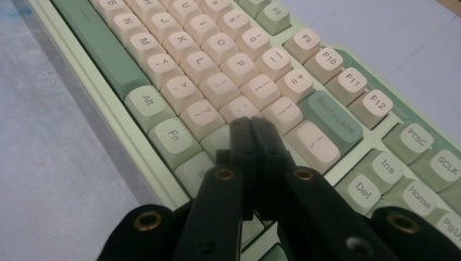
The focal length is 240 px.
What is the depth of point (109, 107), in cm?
12.3
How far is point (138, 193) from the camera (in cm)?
12.5
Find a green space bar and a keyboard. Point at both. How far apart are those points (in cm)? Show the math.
Green space bar: at (121, 71), depth ≈ 12.5 cm
Keyboard: at (185, 65), depth ≈ 13.4 cm
Offset in the image plane ≈ 3.3 cm
Depth offset = 13.4 - 12.5 = 0.9 cm
Distance = √(offset in the image plane² + depth offset²) = √(3.3² + 0.9²) = 3.4 cm
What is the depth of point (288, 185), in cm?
6.8
